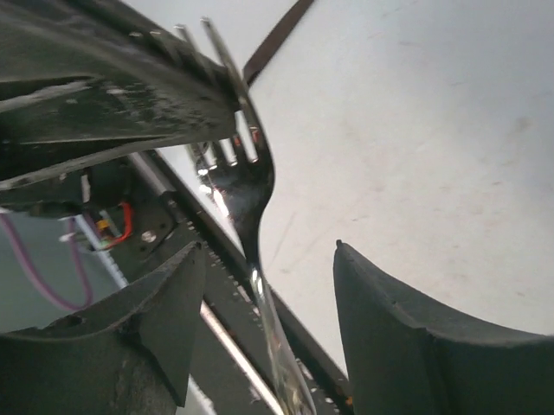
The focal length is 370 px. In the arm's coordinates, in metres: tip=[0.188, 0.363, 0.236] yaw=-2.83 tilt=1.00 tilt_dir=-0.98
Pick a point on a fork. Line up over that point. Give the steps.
Fork: at (237, 181)
Spot straight below the gripper: (268, 249)
Gap right in the image ≈ -0.003 m
Gap up in the image ≈ 0.025 m
Image right, in the arm's axes = (cos(yaw), sin(yaw)) = (cos(-2.83), sin(-2.83)) = (-0.952, -0.307)
Image up, in the arm's axes = (-sin(yaw), cos(yaw)) = (0.307, -0.952)
Move = gap right × image right + gap up × image up = -0.003 × (-0.952, -0.307) + 0.025 × (0.307, -0.952) = (0.011, -0.023) m
Goal = tip + move = (0.188, 0.363) + (0.011, -0.023) = (0.199, 0.340) m
Distance to move = √(0.011² + (-0.023)²) = 0.025 m
Lined up already (within 0.02 m)? 0.025 ≥ 0.02, so no
